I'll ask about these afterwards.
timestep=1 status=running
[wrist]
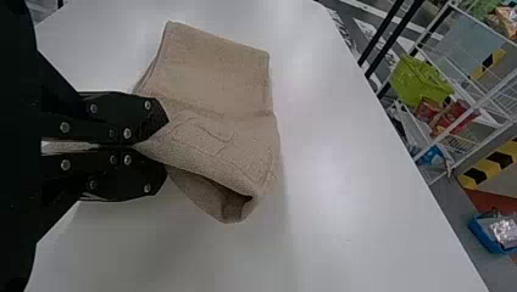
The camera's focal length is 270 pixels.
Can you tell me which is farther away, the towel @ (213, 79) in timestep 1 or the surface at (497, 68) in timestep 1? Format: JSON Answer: {"answer": "surface at (497, 68) in timestep 1"}
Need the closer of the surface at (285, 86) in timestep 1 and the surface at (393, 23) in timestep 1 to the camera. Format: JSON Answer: {"answer": "surface at (285, 86) in timestep 1"}
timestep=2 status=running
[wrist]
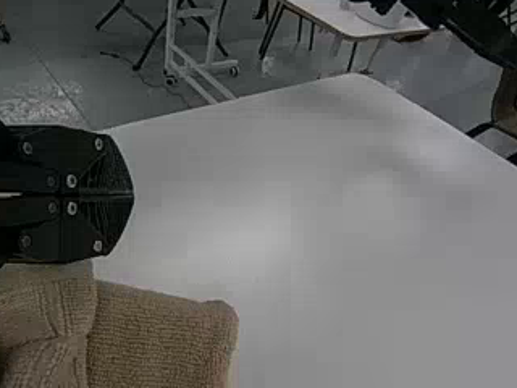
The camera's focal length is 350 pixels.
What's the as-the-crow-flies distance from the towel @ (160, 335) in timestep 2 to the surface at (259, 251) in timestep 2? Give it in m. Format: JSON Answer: {"answer_m": 0.12}
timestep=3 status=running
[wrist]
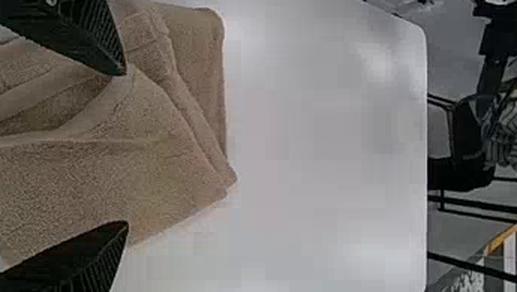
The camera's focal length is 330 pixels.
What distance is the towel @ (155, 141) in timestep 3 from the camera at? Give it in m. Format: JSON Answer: {"answer_m": 0.28}
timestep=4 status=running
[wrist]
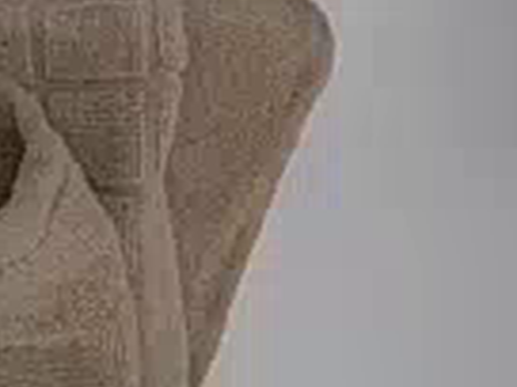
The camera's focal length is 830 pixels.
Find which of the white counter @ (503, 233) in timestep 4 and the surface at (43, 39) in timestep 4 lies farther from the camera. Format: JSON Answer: {"answer": "white counter @ (503, 233) in timestep 4"}
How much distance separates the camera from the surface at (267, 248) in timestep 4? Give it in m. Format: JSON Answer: {"answer_m": 0.35}
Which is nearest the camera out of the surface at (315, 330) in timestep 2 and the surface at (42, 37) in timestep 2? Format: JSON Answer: {"answer": "surface at (315, 330) in timestep 2"}
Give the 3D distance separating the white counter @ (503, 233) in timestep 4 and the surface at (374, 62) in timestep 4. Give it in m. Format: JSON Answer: {"answer_m": 0.13}
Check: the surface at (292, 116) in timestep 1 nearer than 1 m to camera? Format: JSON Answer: {"answer": true}
